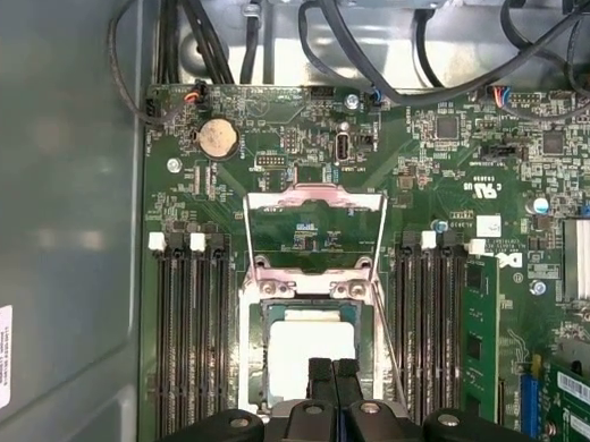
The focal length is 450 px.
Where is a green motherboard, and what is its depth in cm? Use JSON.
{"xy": [488, 221], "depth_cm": 24.0}
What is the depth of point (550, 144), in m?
0.242
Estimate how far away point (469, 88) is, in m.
0.234
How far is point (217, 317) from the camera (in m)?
0.234
